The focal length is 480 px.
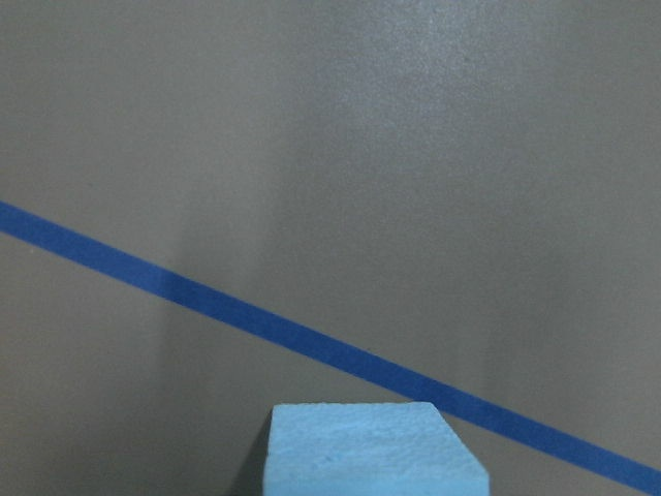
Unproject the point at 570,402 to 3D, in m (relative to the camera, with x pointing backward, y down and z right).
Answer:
(-0.181, 0.060, 0.091)

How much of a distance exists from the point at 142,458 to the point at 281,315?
0.236 ft

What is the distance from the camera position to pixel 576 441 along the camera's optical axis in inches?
7.15

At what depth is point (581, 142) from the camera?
0.591 ft

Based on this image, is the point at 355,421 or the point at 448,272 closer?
the point at 355,421

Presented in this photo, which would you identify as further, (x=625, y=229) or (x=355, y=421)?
(x=625, y=229)

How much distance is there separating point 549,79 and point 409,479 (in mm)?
149

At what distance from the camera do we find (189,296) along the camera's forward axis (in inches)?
6.80

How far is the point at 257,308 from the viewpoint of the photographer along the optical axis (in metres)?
0.174

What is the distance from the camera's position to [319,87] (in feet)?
0.572

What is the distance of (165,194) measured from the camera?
0.563 ft

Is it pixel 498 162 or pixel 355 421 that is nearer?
pixel 355 421

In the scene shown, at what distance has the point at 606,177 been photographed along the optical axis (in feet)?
0.594

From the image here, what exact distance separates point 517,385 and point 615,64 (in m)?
0.128

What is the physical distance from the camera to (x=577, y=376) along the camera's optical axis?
0.181 m

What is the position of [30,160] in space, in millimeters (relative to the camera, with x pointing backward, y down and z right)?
(-169, -30, -107)

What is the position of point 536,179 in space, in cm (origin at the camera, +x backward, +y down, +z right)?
(-17.9, -2.5, 7.7)

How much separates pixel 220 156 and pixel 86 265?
0.062 meters

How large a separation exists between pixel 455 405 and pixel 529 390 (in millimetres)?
29

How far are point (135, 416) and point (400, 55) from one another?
163mm

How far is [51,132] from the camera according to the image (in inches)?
6.65
